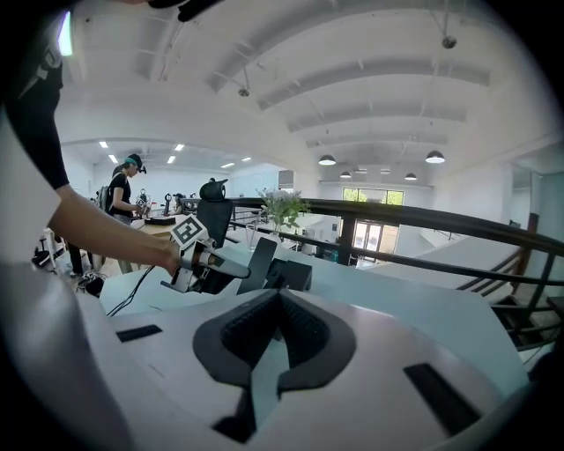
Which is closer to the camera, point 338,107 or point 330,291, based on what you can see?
point 330,291

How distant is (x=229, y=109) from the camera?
106.29 inches

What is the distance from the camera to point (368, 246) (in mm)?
6412

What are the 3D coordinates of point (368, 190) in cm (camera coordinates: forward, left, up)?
(579.1, -430.7, 162.2)

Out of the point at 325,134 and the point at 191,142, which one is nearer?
the point at 191,142

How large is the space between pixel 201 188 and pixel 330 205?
1034mm

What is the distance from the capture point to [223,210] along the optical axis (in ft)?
2.930

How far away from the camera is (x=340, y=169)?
19.064 feet

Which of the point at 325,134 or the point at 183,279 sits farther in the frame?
the point at 325,134

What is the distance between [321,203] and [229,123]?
3716 millimetres

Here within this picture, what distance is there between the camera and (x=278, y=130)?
4.070 meters

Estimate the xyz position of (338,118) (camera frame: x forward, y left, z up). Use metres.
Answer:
(3.304, -1.772, 3.269)

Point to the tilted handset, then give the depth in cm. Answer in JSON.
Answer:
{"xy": [256, 260], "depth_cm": 28.1}

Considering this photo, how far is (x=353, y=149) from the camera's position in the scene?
493.5 centimetres

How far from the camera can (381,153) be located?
14.593 feet

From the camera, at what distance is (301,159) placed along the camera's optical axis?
5439 mm

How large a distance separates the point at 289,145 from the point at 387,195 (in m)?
5.351

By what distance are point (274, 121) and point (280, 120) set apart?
25.2 cm

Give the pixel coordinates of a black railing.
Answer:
(424, 220)
